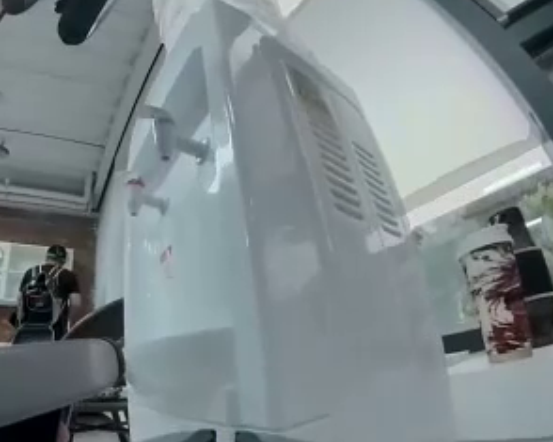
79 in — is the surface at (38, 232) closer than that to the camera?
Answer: no
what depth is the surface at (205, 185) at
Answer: 282 mm
